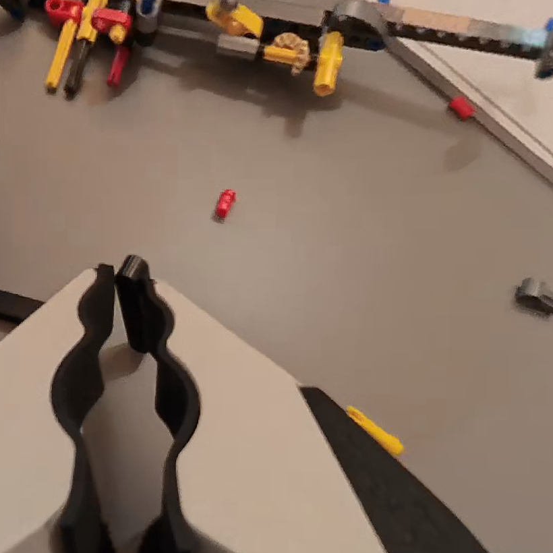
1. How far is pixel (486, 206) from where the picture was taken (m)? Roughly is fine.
0.26 metres
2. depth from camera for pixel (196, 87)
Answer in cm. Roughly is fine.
24 centimetres
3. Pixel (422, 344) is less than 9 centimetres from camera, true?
no
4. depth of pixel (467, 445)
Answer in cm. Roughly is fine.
20 centimetres
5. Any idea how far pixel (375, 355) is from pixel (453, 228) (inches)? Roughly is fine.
3 inches
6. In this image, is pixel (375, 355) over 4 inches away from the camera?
yes
